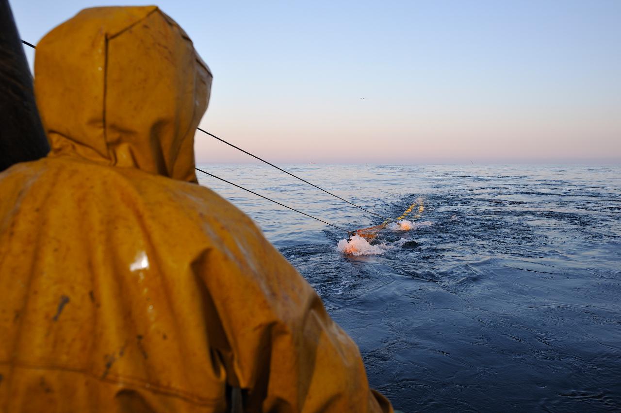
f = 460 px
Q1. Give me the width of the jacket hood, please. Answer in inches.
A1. ~11.4 inches.

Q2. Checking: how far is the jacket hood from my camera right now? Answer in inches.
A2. ~28.6 inches.

